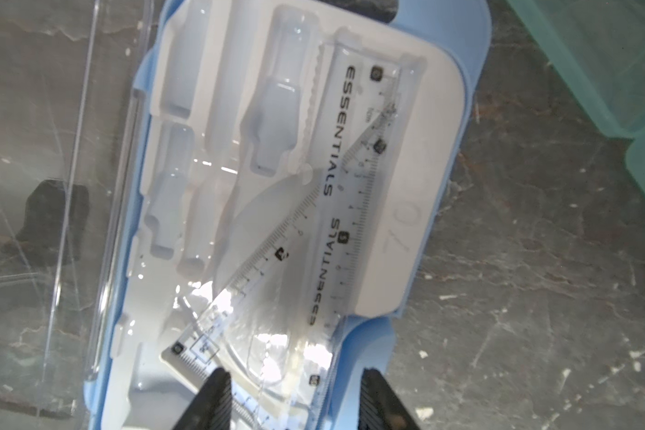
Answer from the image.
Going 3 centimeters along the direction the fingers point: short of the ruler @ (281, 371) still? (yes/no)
No
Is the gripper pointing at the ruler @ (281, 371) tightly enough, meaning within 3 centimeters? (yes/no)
Yes
